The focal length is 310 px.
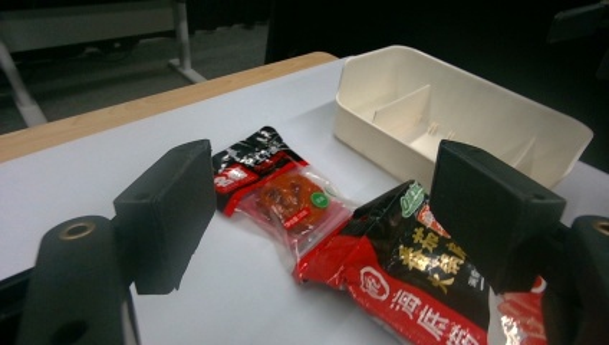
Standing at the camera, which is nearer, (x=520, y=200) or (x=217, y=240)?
(x=520, y=200)

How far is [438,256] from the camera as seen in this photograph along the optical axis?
0.25 m

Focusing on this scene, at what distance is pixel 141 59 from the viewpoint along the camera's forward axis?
73.78 inches

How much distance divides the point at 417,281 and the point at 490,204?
17.7 centimetres

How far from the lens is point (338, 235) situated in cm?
26.0

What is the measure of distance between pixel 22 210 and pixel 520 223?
0.33 metres

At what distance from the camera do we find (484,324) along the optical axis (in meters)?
0.21

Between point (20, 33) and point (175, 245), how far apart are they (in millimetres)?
1695

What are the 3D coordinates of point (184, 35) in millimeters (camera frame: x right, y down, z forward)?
(-632, -730, 1652)

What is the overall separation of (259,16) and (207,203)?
2807mm

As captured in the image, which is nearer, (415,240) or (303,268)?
(303,268)

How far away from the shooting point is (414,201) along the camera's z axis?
0.29m

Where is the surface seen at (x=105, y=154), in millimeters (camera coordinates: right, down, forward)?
(-198, -17, 310)

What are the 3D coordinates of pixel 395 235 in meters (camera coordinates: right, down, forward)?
(0.078, 0.053, 0.261)

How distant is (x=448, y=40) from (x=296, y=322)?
946 mm

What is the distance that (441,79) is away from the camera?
39.1 cm

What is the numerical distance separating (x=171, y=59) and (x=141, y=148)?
5.808 feet

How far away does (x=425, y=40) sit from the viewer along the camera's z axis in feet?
3.21

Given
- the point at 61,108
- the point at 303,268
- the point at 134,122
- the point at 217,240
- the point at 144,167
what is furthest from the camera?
the point at 61,108

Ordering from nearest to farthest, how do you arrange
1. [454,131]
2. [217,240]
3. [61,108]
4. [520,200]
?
[520,200] → [217,240] → [454,131] → [61,108]

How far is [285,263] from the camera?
24.9 centimetres

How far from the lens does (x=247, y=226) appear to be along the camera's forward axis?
27.2 centimetres

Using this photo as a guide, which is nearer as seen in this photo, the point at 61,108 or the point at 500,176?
the point at 500,176
